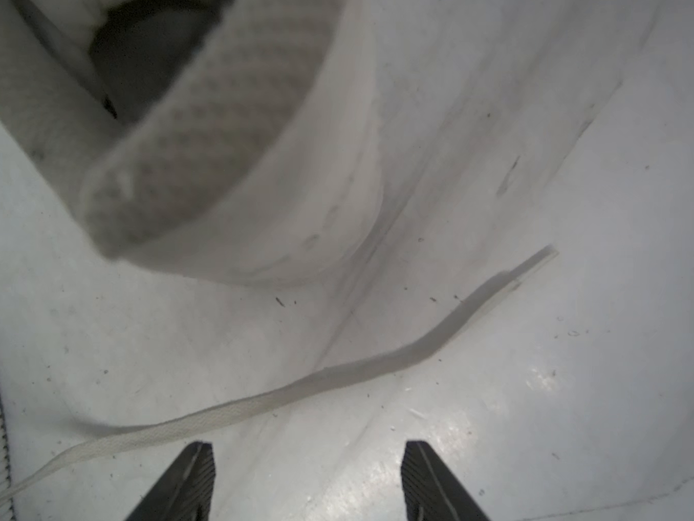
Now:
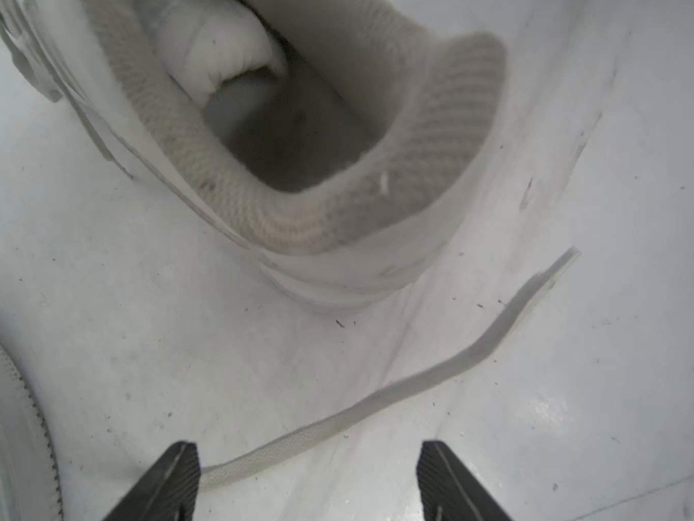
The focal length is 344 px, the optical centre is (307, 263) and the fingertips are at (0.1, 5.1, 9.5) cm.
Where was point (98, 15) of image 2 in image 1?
out of view
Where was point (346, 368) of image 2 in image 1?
[282, 348]
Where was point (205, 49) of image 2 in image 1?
out of view
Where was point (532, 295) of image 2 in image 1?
[491, 295]
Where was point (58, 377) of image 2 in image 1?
[0, 322]
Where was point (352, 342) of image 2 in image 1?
[290, 322]
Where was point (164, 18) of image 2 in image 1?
out of view
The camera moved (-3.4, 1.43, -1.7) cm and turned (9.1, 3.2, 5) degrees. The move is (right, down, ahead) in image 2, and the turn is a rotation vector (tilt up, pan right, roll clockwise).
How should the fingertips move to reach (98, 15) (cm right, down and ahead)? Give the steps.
In image 1: out of view, so can't triangulate
Estimated depth ≈ 7.7 cm
Right of the camera ≈ -4.7 cm
Down from the camera ≈ -5.2 cm
Offset = (right, down, depth) − fingertips = (-4.7, -5.2, 7.7) − (0.1, 5.1, 9.5) = (-4.8, -10.3, -1.8) cm
If I closed now, would that point be between the fingertips? no
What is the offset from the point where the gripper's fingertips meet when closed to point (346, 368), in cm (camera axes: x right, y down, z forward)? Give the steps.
In image 1: (282, 348)
Lens distortion: small
Corrected for the turn = (282, 348) rotated by (-9.1, -3.2, -5) degrees = (271, 412)
Parallax in x = 271 − 346 = -75 px
Pixels from centre = 271 − 307 = -36 px
Depth = (focal length × move right − pixels from centre × move ahead) / parallax = (344 × (-3.4) − (-36) × (-1.7)) / (-75) = (-1169.6 − 61.2) / (-75) = -1230.8 / (-75) = 16.4 cm
Right of the camera ≈ 1.8 cm
Down from the camera ≈ 4.7 cm
Offset = (right, down, depth) − fingertips = (1.8, 4.7, 16.4) − (0.1, 5.1, 9.5) = (1.7, -0.4, 6.9) cm
If I closed now, would that point be between the fingertips? no
